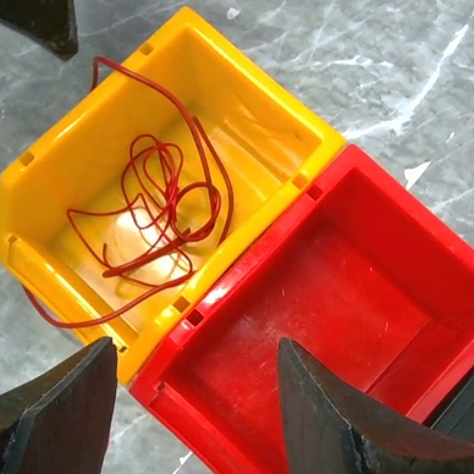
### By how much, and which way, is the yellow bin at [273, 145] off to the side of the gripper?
right 4.1 cm

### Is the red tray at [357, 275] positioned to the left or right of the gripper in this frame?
right

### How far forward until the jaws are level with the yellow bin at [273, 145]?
17.9 cm

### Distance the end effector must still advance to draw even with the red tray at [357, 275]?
13.0 cm

